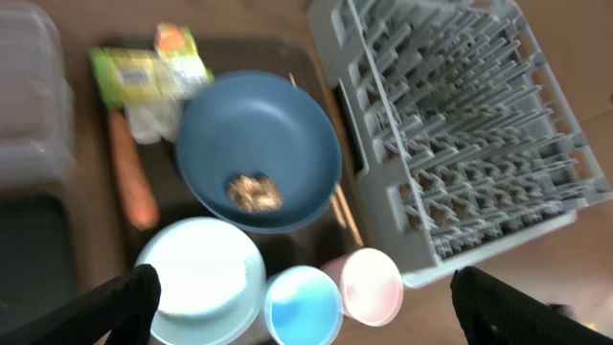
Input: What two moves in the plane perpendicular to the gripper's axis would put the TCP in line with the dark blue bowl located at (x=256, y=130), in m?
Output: left: 0.071 m; down: 0.062 m
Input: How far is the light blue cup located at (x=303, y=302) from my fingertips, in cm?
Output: 26.8 cm
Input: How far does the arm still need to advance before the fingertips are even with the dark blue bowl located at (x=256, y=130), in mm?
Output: 332 mm
